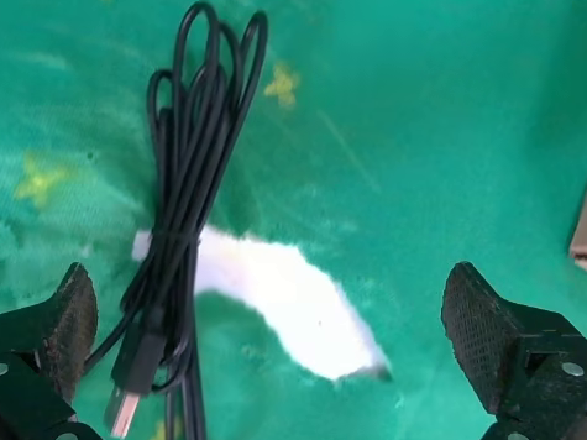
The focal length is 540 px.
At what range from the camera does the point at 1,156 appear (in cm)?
14.5

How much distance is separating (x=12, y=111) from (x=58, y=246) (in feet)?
0.133

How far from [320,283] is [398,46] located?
92 mm

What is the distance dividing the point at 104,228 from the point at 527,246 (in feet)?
0.567

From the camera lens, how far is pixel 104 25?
0.519ft

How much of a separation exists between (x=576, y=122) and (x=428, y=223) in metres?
0.090

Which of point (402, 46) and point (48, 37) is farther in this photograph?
point (402, 46)

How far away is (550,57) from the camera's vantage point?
0.794ft

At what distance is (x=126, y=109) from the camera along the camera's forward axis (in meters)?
0.161

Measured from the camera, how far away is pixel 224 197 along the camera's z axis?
176 millimetres

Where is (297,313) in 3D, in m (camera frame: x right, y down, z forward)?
(0.001, 0.033, 0.188)

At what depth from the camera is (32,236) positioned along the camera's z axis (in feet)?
0.486

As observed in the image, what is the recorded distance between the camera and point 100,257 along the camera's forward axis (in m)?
0.158

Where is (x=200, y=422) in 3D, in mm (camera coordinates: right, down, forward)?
(-30, 65, 169)

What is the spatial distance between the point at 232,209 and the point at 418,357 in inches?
3.73

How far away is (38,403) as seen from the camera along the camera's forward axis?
0.085 m

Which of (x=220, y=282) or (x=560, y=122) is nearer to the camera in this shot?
(x=220, y=282)

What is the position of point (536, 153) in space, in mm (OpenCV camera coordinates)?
(101, -27, 239)

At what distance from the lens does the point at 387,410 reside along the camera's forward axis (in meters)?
0.206
